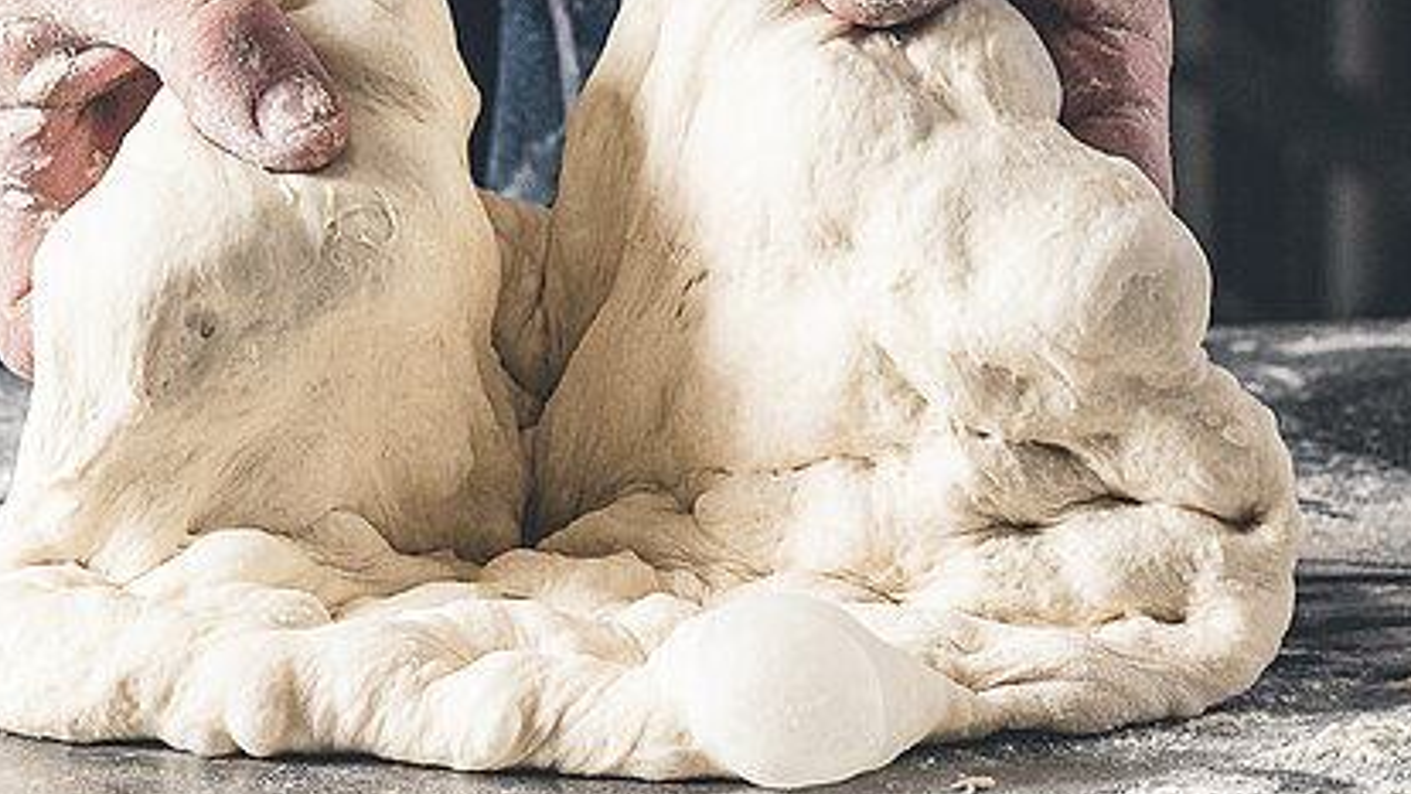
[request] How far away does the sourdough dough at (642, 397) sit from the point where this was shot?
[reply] 1.50 m
